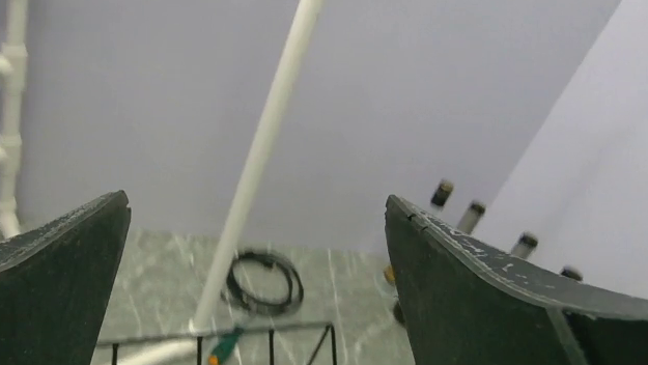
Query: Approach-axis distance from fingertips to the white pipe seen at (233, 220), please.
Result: about 8.6 inches
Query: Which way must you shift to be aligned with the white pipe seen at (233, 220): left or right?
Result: left
